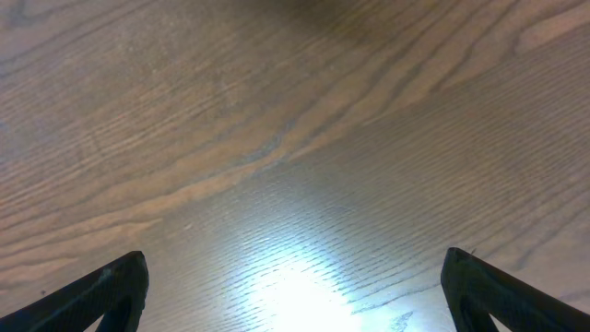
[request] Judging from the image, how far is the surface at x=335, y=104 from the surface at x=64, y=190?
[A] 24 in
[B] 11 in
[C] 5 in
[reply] B
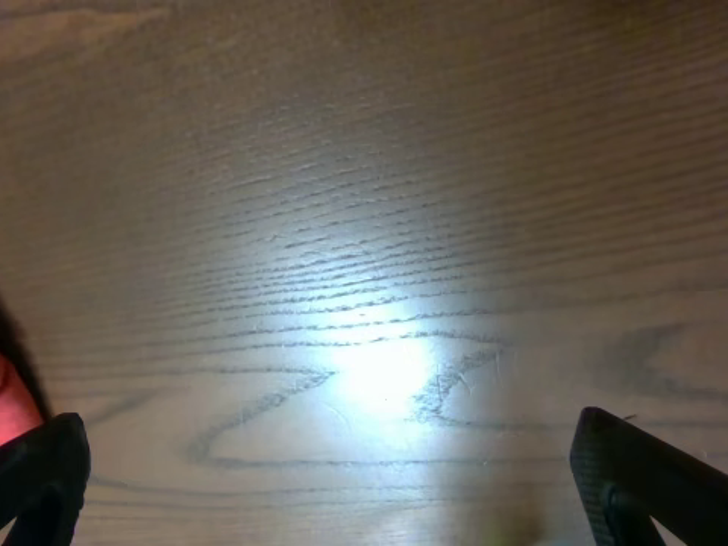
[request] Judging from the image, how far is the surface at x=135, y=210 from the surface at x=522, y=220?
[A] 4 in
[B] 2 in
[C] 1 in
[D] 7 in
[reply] D
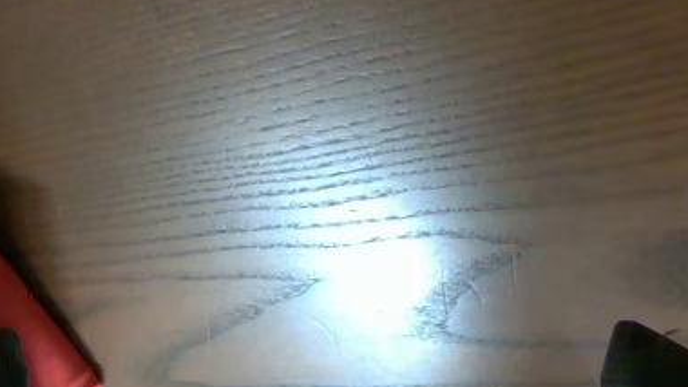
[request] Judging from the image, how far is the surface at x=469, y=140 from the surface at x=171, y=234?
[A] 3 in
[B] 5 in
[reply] B
